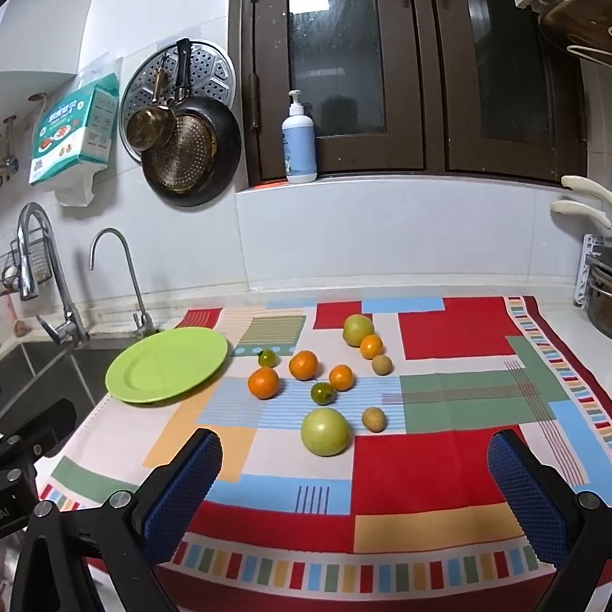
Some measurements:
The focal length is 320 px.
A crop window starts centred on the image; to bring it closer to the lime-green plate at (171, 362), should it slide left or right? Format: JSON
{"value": "left"}
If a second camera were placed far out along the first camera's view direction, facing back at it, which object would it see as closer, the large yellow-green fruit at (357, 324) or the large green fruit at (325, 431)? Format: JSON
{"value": "the large yellow-green fruit"}
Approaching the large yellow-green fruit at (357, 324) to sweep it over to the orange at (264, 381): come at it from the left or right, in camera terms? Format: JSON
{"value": "right"}
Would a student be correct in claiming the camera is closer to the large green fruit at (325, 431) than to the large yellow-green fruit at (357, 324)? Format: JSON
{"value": "yes"}
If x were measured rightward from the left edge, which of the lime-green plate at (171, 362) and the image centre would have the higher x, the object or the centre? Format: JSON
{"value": "the centre"}
